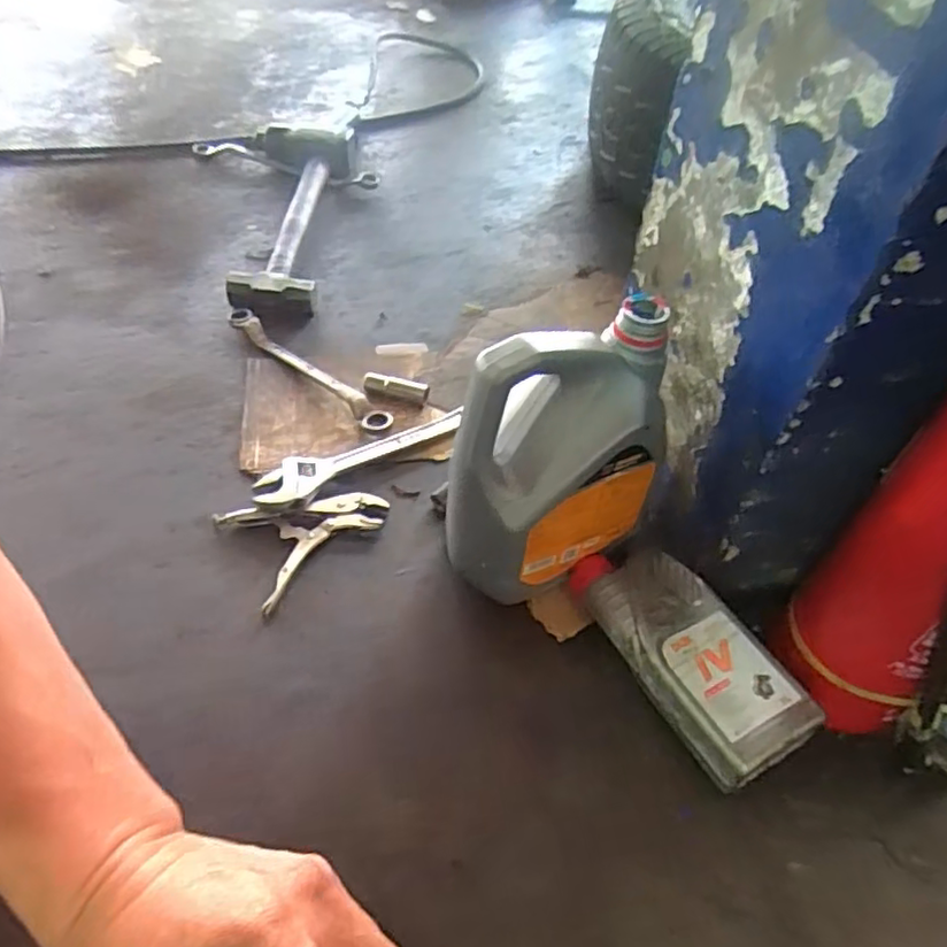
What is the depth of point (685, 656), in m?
0.623
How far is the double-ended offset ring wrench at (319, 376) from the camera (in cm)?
90.5
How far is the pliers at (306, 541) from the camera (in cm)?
75.1
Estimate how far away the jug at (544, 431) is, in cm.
64.1
